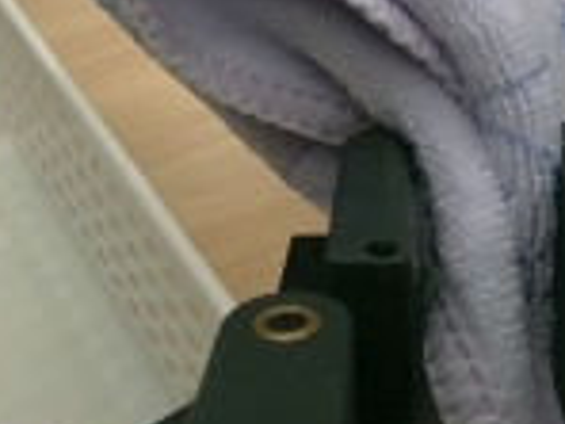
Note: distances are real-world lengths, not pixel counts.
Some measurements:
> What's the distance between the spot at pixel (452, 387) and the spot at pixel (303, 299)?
About 0.025 metres
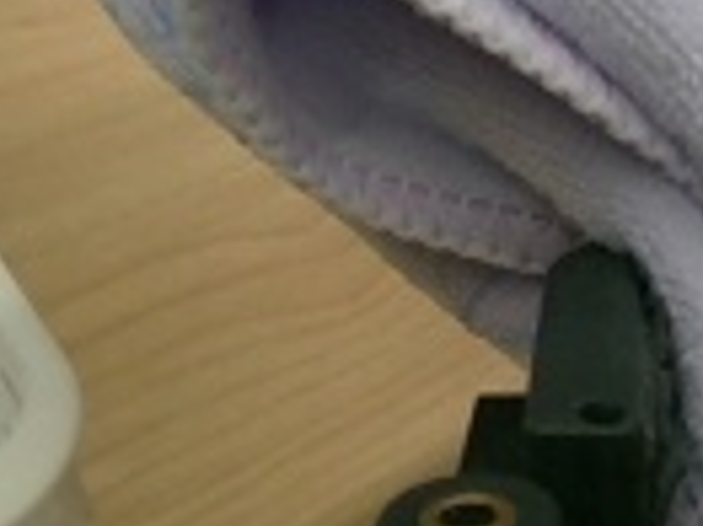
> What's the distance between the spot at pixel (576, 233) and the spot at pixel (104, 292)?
About 0.190 metres
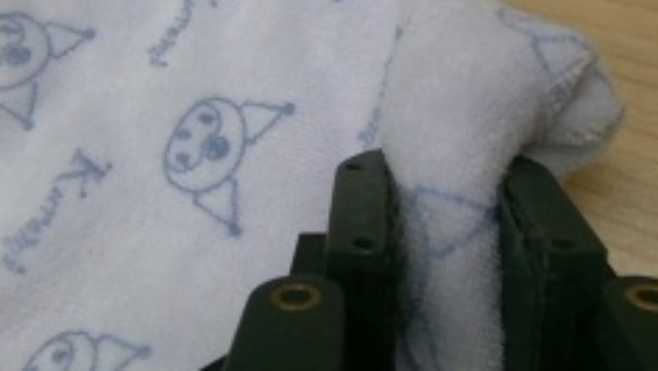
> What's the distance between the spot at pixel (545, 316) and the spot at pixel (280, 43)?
About 0.068 metres
